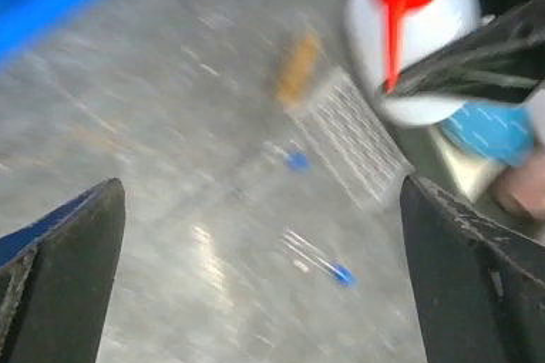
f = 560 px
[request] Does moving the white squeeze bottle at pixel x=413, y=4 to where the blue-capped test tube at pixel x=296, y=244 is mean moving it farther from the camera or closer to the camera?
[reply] farther
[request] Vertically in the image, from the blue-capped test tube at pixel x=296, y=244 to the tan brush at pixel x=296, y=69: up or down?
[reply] up
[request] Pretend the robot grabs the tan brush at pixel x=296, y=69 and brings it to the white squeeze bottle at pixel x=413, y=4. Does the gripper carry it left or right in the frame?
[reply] right
